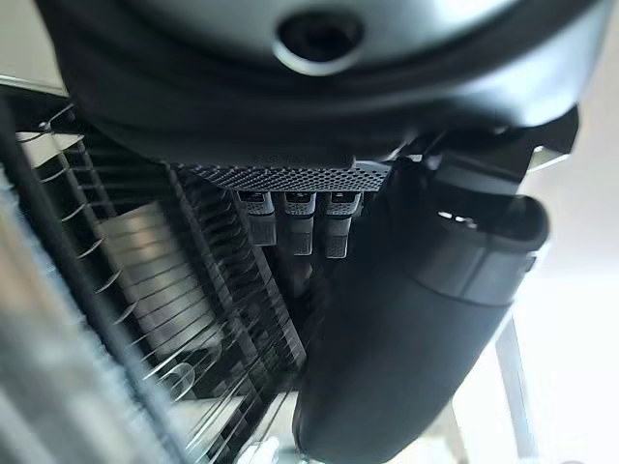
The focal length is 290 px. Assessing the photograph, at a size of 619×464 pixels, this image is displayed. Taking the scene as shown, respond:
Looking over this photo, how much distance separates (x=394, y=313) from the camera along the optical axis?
6.0 cm

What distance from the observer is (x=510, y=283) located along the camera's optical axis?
5.3 cm

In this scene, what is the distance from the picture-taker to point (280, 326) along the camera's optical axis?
0.51 metres

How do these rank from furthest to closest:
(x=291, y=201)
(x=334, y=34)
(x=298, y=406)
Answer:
(x=291, y=201) > (x=298, y=406) > (x=334, y=34)

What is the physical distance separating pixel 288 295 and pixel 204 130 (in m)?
0.46

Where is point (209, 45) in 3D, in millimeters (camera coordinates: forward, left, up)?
(42, 16, 29)

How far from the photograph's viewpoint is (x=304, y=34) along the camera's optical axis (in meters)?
0.04

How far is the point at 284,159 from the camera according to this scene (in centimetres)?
6.0

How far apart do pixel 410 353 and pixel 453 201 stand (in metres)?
0.03

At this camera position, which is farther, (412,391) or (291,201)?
(291,201)

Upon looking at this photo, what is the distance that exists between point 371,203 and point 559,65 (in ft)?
0.12

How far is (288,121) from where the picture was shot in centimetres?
5.1

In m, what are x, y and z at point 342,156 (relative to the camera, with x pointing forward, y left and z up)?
(0.058, -0.004, 0.017)

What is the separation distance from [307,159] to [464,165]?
3.0 cm

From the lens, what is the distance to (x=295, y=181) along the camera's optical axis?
0.10 meters

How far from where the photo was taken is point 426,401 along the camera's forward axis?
66 millimetres

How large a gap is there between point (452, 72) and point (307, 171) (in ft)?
0.18

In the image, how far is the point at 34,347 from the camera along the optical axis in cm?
17.2

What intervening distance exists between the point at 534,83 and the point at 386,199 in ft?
0.10

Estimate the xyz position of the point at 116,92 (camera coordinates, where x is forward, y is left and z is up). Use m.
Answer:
(0.049, 0.034, 0.025)

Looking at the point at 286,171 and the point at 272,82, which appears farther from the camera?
the point at 286,171

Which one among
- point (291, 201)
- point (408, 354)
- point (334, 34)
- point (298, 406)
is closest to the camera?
point (334, 34)

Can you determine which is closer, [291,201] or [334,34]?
[334,34]
